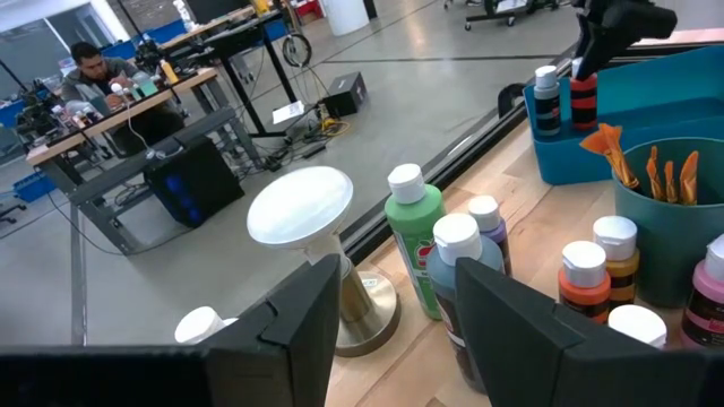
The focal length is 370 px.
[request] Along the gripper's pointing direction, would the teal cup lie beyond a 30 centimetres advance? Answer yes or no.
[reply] No.
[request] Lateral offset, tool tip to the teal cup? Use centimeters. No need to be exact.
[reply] From here, 20 centimetres to the right.
